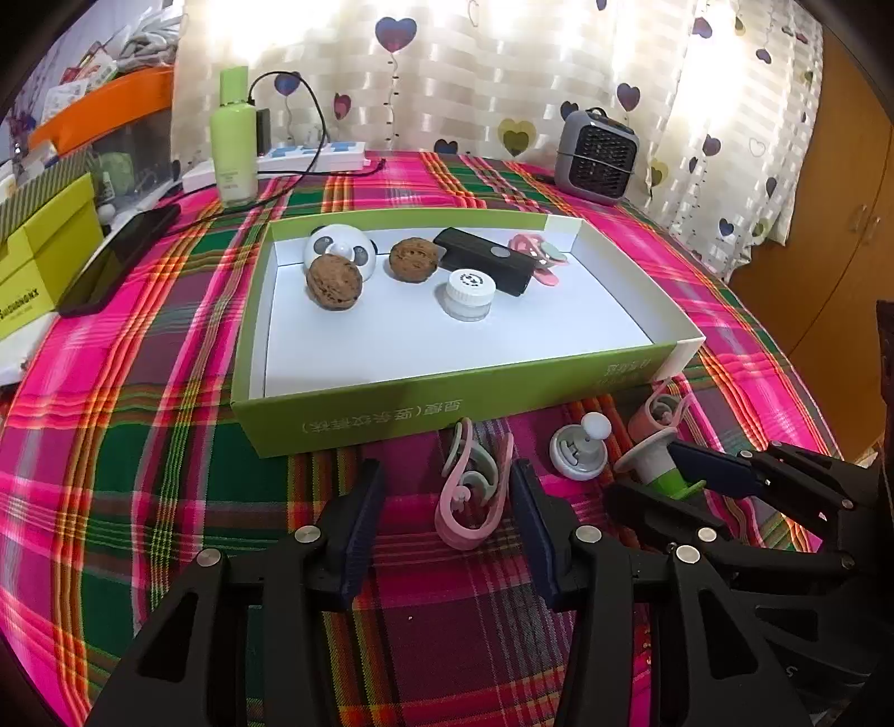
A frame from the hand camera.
The green box seen at (389, 367) is placed, relative to the green bottle, to the right in this shot.
In the camera's frame, moving the grey heater seen at (597, 150) to where the green box seen at (389, 367) is takes 9.2 inches to the left, 12.1 inches down and 7.7 inches back.
In image terms, the vertical direction the white jar must move to reach the green bottle is up.
For the white jar to get to the green bottle, it must be dragged across the image to the left.
Pushing the grey heater to the white jar moves it, in depth from the camera, closer
